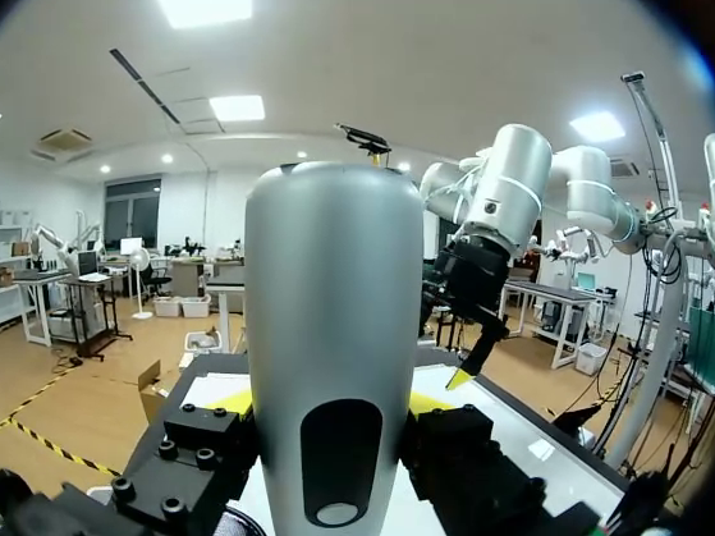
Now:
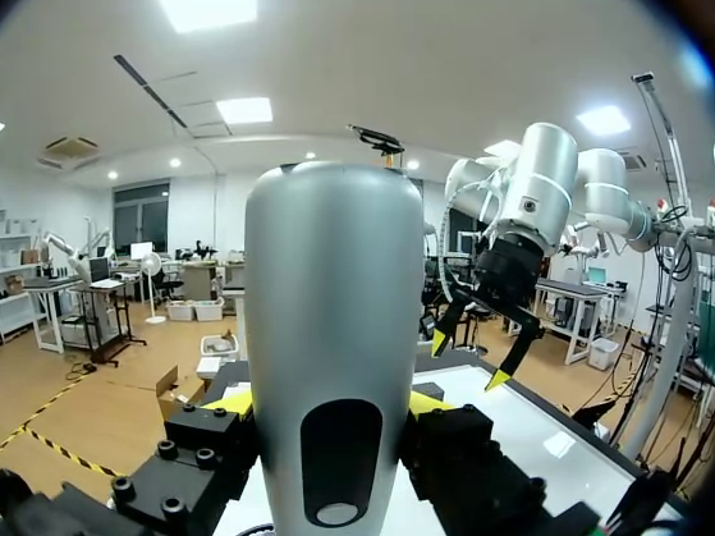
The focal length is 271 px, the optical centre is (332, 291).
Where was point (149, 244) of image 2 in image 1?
[138, 240]
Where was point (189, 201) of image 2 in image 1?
[180, 197]
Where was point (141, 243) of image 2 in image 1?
[131, 238]
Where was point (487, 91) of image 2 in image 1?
[480, 95]
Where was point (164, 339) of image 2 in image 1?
[150, 334]
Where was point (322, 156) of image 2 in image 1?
[317, 156]
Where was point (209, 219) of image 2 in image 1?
[199, 215]
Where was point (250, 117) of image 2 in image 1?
[242, 114]
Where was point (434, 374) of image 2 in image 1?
hidden
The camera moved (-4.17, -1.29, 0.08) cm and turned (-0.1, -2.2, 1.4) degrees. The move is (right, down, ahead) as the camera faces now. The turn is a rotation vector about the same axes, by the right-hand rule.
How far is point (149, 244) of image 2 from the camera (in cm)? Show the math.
In image 1: (138, 240)
Lens distortion: too large to triangulate
Depth ≈ 453.7 cm
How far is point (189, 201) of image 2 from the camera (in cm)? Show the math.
In image 1: (180, 197)
Lens distortion: too large to triangulate
Depth ≈ 472.9 cm
